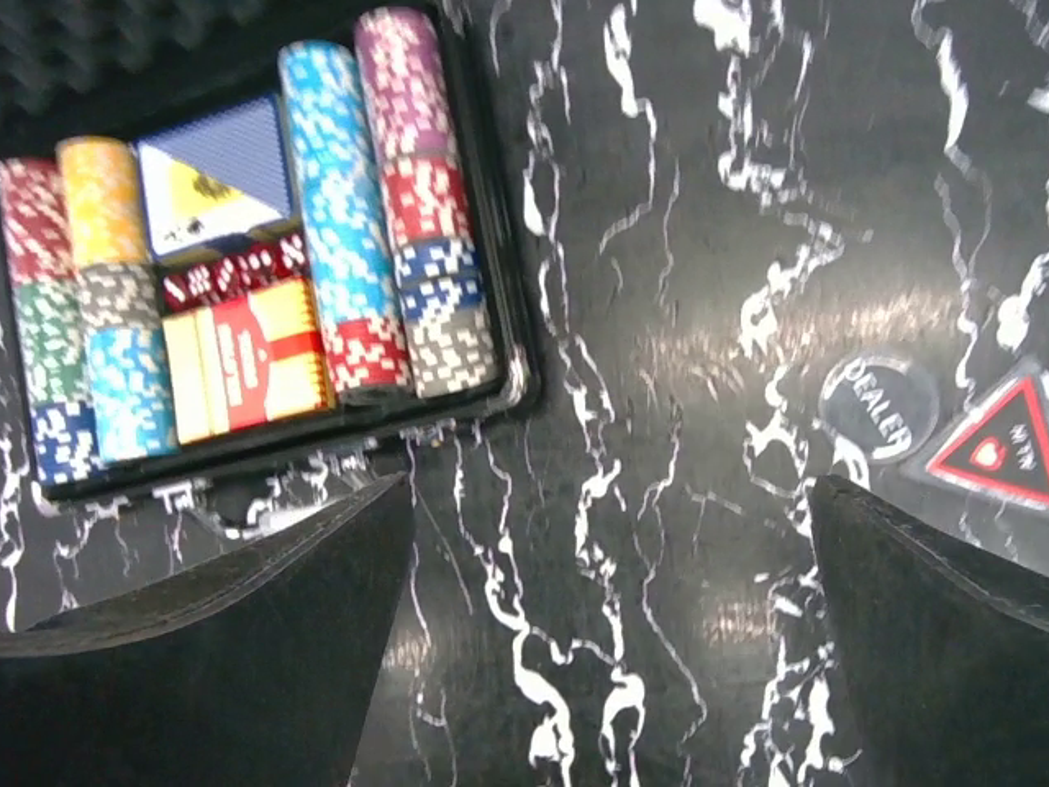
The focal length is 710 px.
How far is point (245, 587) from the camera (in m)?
0.086
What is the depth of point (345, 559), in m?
0.112
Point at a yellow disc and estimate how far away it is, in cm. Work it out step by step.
Position in the image: (104, 217)
Edge pixels: (94, 139), (110, 262)
Size in the image = sqrt((110 - 94)^2 + (262 - 139)^2) = 124 px
Actual size ≈ 6.8 cm
Distance = focal length * actual size / size in the image = 710 * 6.8 / 124 = 38.9 cm
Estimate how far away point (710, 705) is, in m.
0.324
